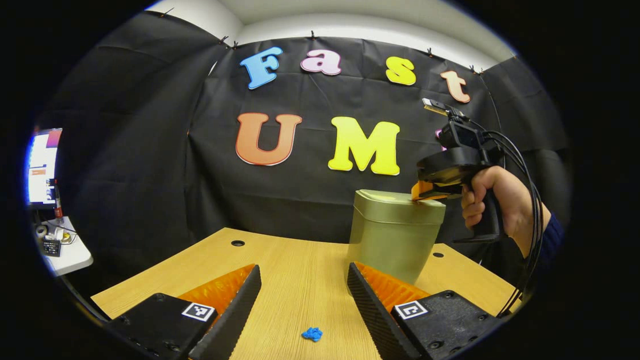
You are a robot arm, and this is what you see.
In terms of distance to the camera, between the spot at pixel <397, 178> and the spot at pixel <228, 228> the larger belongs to the spot at pixel <397, 178>.
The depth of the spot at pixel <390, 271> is 307 millimeters.
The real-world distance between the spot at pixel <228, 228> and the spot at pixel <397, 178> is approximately 820 millimeters.
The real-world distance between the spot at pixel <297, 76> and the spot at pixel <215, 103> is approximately 447 millimeters.
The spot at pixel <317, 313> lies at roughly 268 millimeters from the camera.
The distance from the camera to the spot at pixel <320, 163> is 798 millimeters.
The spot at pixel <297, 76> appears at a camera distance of 809 millimeters.
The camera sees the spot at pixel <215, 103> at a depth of 733 millimeters.
